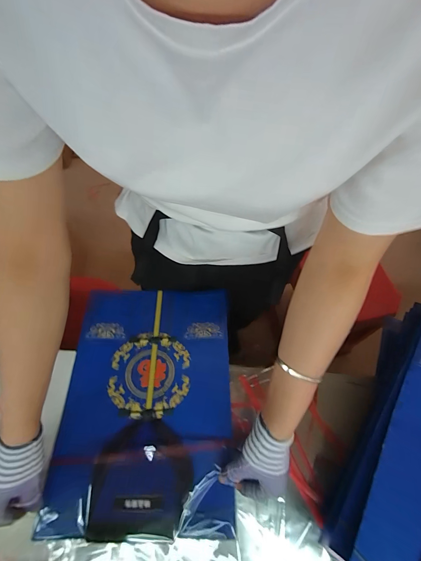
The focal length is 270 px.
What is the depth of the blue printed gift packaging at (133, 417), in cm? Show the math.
Edge pixels: (122, 291), (122, 541)
Real span ≈ 43.5 cm
Span in pixels = 541 - 291 = 250 px
Depth = focal length × real span / span in pixels = 270 × 43.5 / 250 = 47.0 cm
